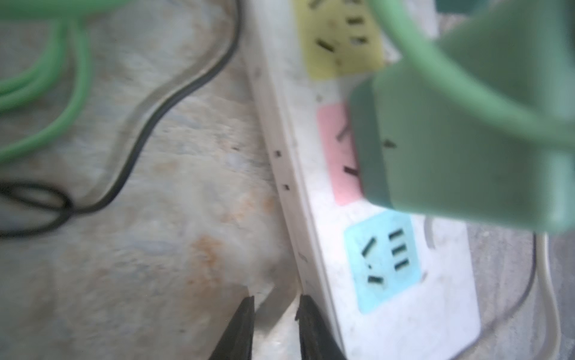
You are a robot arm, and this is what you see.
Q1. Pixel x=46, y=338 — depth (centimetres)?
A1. About 8 centimetres.

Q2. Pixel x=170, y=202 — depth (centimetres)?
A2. About 9 centimetres.

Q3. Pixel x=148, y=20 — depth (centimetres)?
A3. About 8 centimetres.

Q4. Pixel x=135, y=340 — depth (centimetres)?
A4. About 9 centimetres.

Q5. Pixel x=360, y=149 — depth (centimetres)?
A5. About 7 centimetres.

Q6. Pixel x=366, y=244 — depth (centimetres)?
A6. About 8 centimetres.

